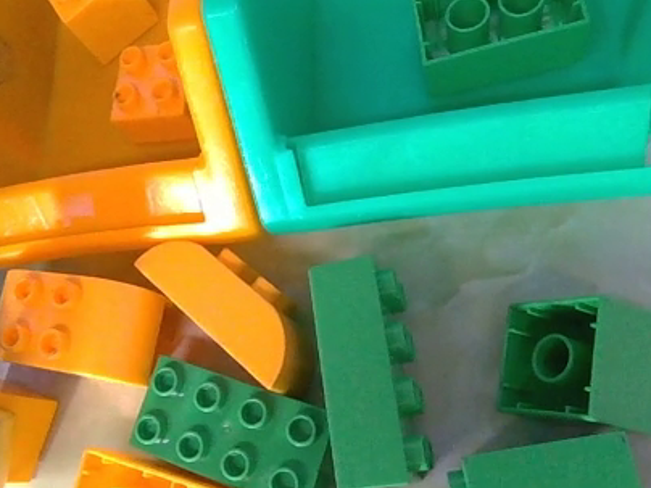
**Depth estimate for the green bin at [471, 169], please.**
17.5 cm.

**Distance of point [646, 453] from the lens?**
17.5 cm.

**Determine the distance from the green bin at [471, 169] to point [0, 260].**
16.0 cm.

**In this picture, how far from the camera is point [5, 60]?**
24.4 cm.

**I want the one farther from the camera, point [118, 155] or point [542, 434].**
Point [118, 155].

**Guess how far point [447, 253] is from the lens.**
20.7 cm.

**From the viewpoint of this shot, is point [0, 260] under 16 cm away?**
No.

